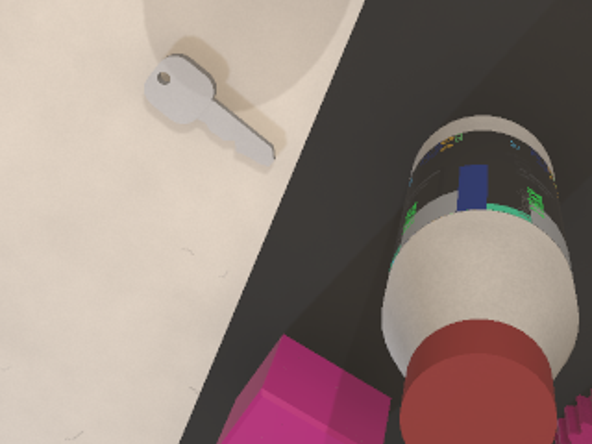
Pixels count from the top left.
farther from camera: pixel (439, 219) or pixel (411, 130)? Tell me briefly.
It's pixel (411, 130).
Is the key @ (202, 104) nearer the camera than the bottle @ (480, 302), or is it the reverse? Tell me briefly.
The bottle is in front.
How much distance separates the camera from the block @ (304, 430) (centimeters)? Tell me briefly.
It's roughly 29.7 cm from the lens.
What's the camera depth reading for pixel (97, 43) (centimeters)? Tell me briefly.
It's about 30.0 cm away.
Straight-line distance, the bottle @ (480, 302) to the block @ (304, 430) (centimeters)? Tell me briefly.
Somewhere around 12.2 cm.
